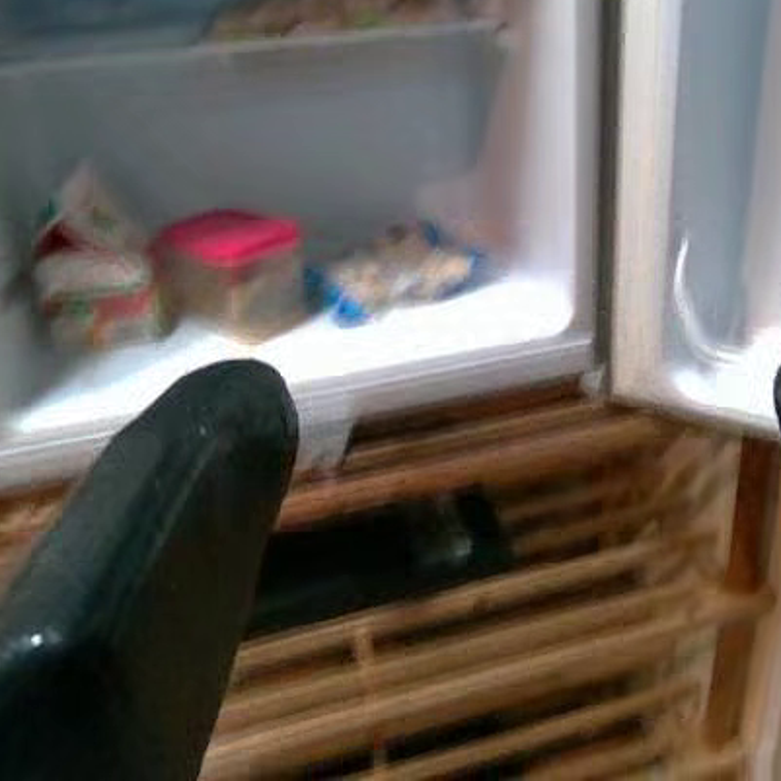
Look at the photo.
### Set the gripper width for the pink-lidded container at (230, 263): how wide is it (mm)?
Best guess: 96mm.

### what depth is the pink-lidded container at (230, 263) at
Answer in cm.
Roughly 49.5cm.

